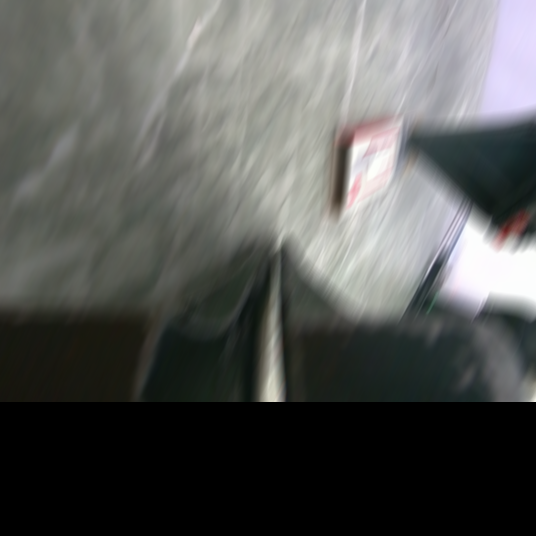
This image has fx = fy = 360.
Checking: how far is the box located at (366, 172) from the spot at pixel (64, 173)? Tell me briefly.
Roughly 15.0 cm in a straight line.
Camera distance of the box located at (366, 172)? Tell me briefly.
About 19.5 cm.
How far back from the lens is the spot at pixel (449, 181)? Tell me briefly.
Roughly 23.9 cm.
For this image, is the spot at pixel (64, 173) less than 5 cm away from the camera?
No
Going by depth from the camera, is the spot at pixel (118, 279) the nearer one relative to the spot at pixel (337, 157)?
Yes
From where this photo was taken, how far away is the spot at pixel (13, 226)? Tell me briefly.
7.7 cm, roughly.
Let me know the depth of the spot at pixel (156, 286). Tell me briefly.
Close to 11.1 cm.
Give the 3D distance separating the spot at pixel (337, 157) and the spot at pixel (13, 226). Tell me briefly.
Looks like 13.6 cm.
